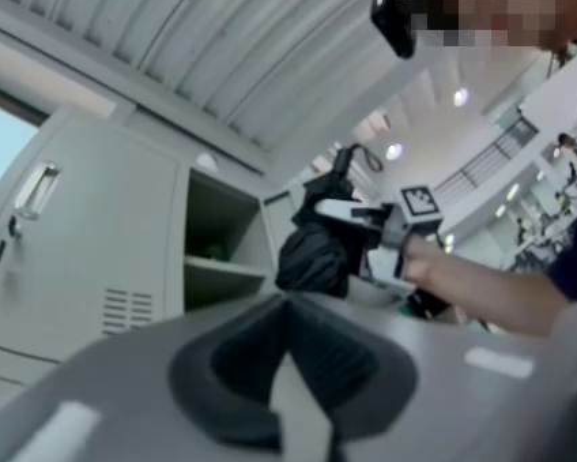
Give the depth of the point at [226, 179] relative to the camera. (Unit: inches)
21.8 in.
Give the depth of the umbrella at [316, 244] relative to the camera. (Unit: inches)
11.6 in.
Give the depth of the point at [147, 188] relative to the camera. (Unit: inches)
13.4 in.
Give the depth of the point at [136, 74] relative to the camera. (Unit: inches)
33.6 in.
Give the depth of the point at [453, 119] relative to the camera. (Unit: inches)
171.6 in.
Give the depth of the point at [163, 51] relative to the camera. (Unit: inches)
33.1 in.
